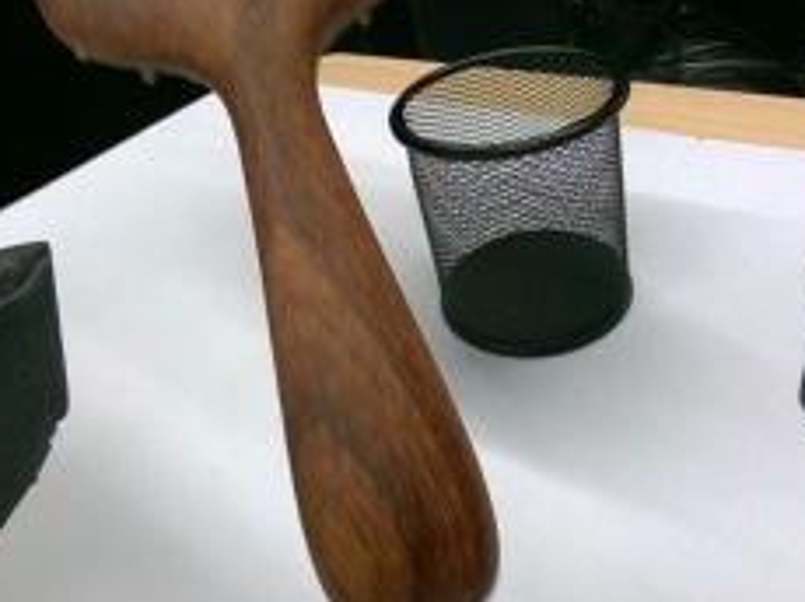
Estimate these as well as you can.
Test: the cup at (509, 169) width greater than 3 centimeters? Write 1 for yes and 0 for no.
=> 1
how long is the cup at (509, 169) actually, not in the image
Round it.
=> 13 centimeters
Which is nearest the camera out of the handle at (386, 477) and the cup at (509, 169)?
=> The handle
